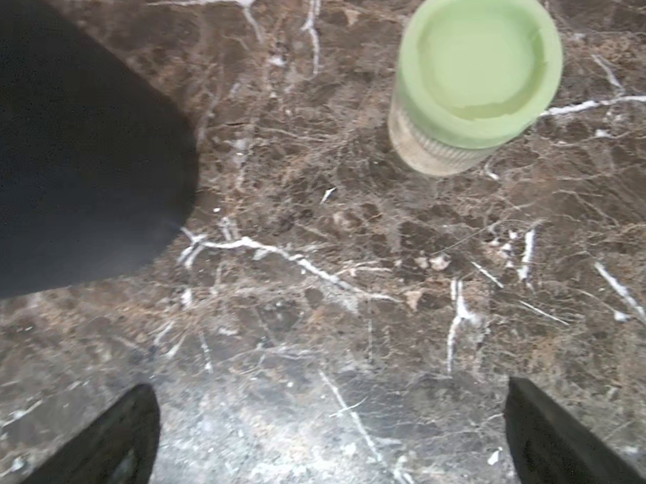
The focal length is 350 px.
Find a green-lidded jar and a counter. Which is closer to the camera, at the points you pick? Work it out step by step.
Green-lidded jar: at (479, 65), depth ≈ 18.1 cm
Counter: at (321, 268), depth ≈ 30.8 cm
Comparison: 18.1 < 30.8
Closer: green-lidded jar
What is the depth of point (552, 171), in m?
0.299
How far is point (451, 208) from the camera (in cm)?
30.3
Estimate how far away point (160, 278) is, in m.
0.320
